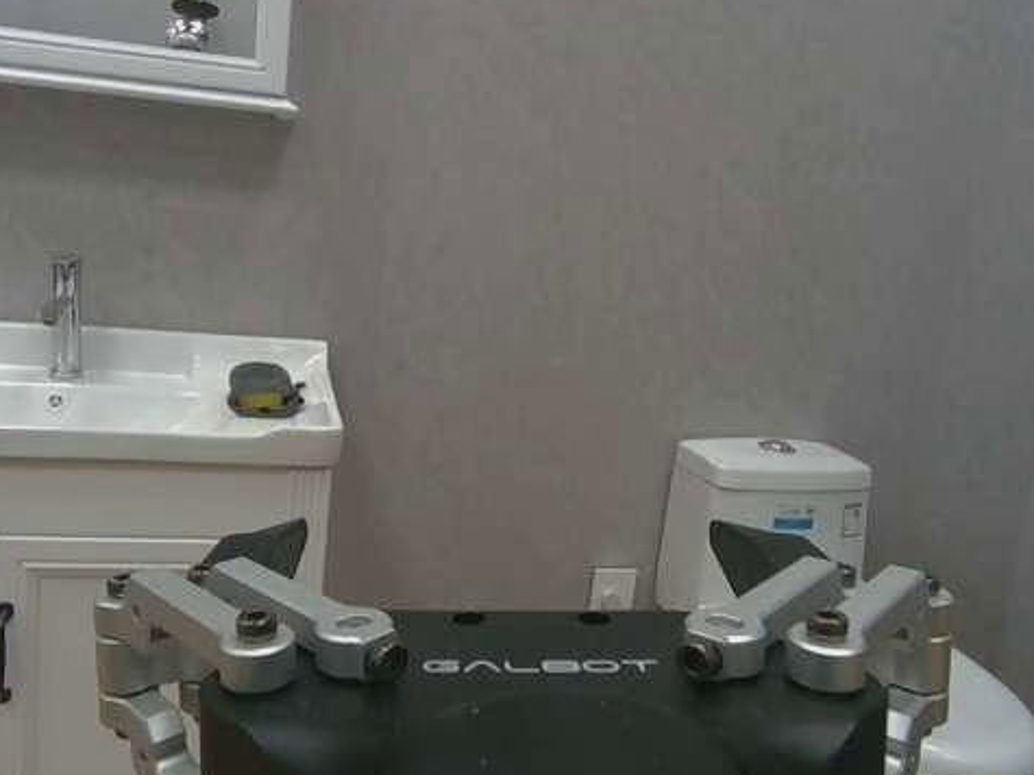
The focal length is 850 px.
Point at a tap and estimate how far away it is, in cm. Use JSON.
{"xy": [66, 314], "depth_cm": 128.9}
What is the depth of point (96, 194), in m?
1.355
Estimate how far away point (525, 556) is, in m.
1.624
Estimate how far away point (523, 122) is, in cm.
148.6
